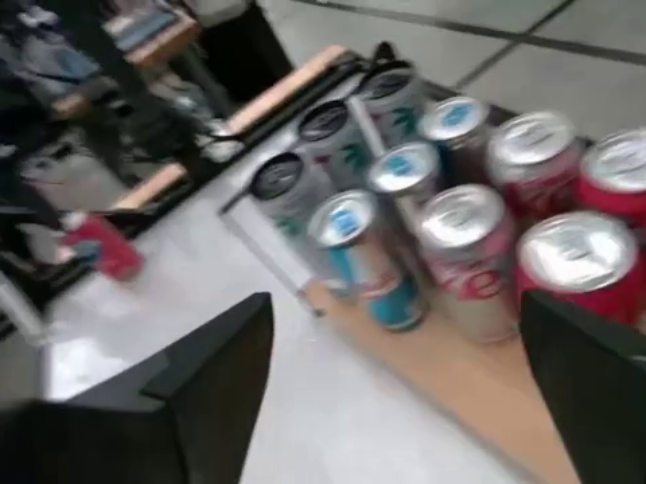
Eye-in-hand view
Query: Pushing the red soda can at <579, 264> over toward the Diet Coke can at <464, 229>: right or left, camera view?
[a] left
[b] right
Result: a
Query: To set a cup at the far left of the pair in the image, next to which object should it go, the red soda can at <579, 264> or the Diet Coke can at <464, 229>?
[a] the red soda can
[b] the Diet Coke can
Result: b
